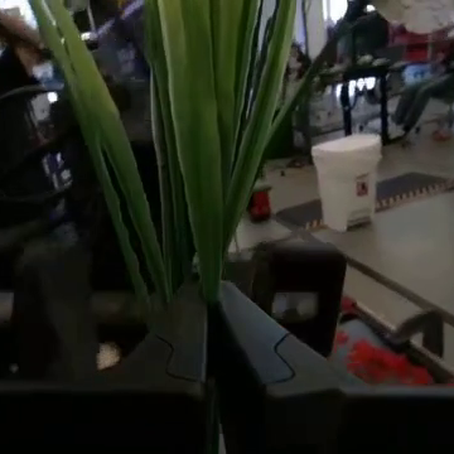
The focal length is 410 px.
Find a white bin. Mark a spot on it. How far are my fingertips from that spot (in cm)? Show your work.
Where the fingertips would meet: pixel (208, 299), depth ≈ 10.9 cm
White bin: pixel (348, 155), depth ≈ 278.5 cm
Ahead = object depth - fingertip depth = 278.5 - 10.9 = 267.6 cm
Right of the fingertips ≈ 121.6 cm
Down from the fingertips ≈ -52.0 cm
Distance = √(ahead² + right² + down²) = √(267.6² + 121.6² + (-52.0)²) = 298.5 cm
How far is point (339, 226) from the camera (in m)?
3.058
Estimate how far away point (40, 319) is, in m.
0.149
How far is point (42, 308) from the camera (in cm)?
15.0
